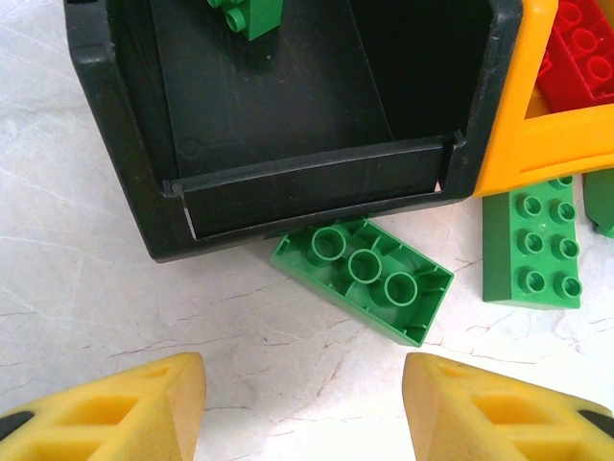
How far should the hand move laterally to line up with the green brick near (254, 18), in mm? From here, 21 millimeters left.
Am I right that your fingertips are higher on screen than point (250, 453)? Yes.
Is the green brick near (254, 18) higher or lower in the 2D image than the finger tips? The green brick near (254, 18) is higher in the 2D image.
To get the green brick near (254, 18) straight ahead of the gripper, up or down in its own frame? In the tool frame, pointing straight at the green brick near (254, 18) requires the gripper to move up.
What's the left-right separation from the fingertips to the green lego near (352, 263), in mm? 19 millimeters right, more or less.
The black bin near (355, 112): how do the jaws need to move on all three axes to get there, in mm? The fingertips need to go 25 millimeters right, 45 millimeters up and 116 millimeters forward.
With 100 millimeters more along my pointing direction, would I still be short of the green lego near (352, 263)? No.
